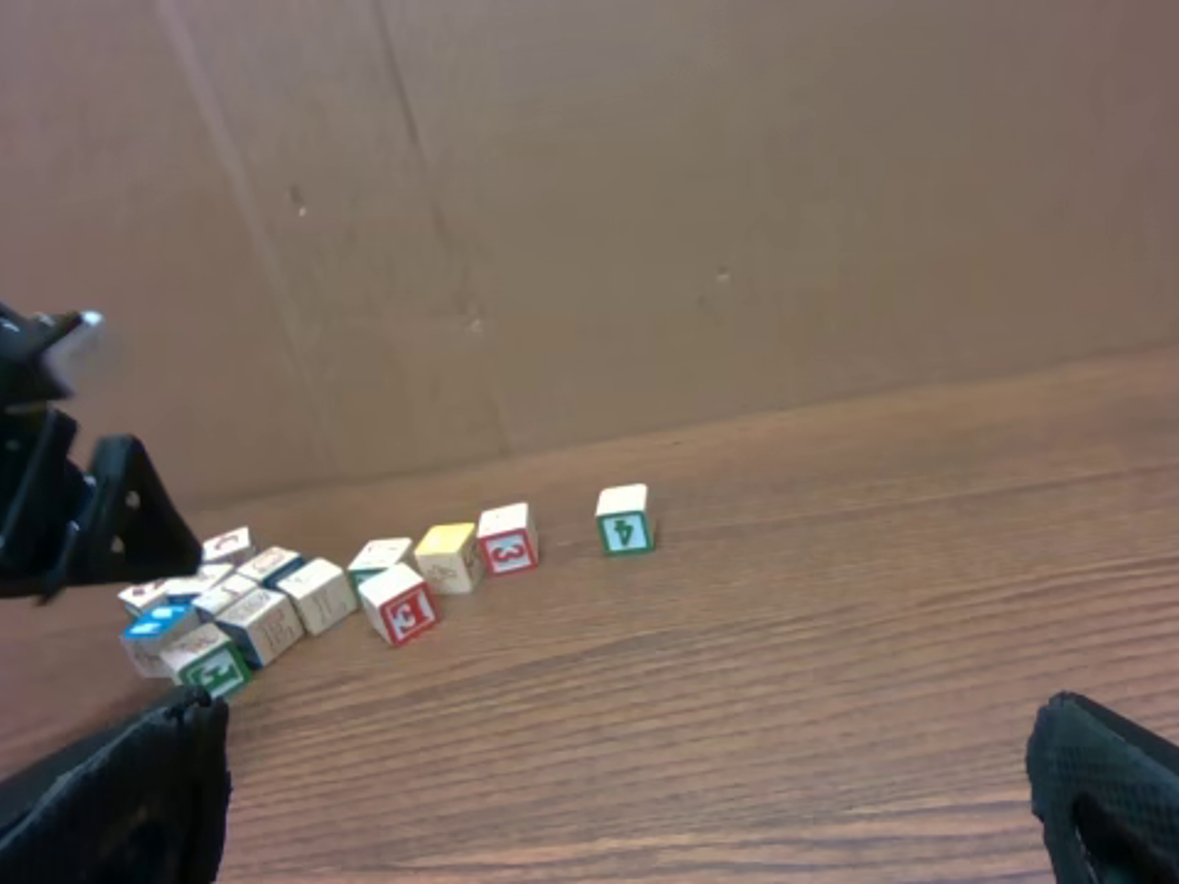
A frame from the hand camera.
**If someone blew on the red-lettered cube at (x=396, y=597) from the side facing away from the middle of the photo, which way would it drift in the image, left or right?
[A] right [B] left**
[A]

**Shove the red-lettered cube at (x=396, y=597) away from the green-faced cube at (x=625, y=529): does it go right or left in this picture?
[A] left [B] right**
[A]

